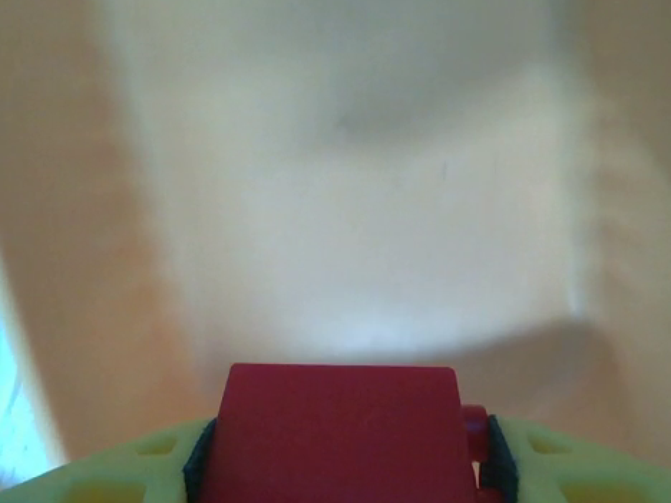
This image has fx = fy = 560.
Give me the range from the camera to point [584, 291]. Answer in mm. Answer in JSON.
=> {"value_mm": 177}
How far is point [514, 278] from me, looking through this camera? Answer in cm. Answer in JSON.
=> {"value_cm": 17.9}
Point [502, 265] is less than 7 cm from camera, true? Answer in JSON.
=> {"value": false}
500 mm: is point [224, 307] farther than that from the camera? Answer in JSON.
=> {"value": false}
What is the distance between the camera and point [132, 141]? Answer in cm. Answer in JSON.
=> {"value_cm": 18.4}
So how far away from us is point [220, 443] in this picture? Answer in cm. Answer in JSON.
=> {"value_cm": 8.2}
